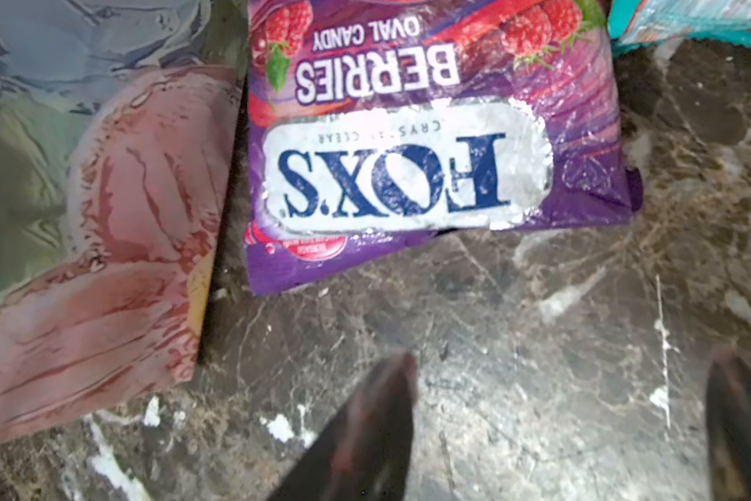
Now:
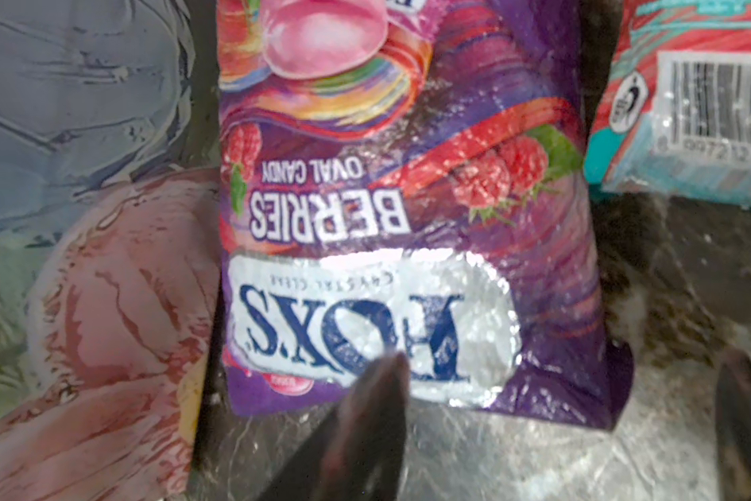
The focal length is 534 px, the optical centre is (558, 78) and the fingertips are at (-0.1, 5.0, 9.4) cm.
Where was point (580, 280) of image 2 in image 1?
[606, 111]
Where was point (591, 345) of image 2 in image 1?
[615, 161]
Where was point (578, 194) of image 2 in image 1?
[604, 44]
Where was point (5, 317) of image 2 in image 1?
[49, 176]
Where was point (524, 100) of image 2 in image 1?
out of view
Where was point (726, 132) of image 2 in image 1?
out of view
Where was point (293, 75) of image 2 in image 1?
out of view
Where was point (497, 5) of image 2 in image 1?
out of view
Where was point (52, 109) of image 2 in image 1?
out of view
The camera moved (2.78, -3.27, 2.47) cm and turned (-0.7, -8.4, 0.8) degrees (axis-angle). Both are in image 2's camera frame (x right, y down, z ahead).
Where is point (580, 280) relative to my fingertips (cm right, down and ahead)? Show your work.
In image 1: (606, 111)
Lens distortion: small
Corrected for the turn = (606, 111) rotated by (0.7, 8.4, -0.8) degrees = (687, 104)
Parallax in y = 104 - 280 = -176 px
Pixels from centre = 104 - 78 = 26 px
Depth = (focal length * move down - pixels from centre * move ahead) / parallax = (534 * (-3.27) - 26 * 2.47) / (-176) = (-1746.18 - 64.22) / (-176) = -1810.4 / (-176) = 10.3 cm
Right of the camera ≈ 0.4 cm
Down from the camera ≈ 3.7 cm
From the fingertips = (right, down, depth) - fingertips = (0.4, 3.7, 10.3) - (-0.1, 5.0, 9.4) = (0.5, -1.3, 0.9) cm
Between the fingers? maybe
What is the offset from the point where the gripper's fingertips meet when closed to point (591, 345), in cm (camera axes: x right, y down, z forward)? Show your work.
In image 1: (615, 161)
Lens distortion: small
Corrected for the turn = (615, 161) rotated by (0.7, 8.4, -0.8) degrees = (697, 155)
Parallax in y = 155 - 345 = -190 px
Pixels from centre = 155 - 78 = 77 px
Depth = (focal length * move down - pixels from centre * move ahead) / parallax = (534 * (-3.27) - 77 * 2.47) / (-190) = (-1746.18 - 190.19) / (-190) = -1936.37 / (-190) = 10.2 cm
Right of the camera ≈ 0.6 cm
Down from the camera ≈ 4.8 cm
From the fingertips = (right, down, depth) - fingertips = (0.6, 4.8, 10.2) - (-0.1, 5.0, 9.4) = (0.7, -0.2, 0.8) cm
Between the fingers? maybe
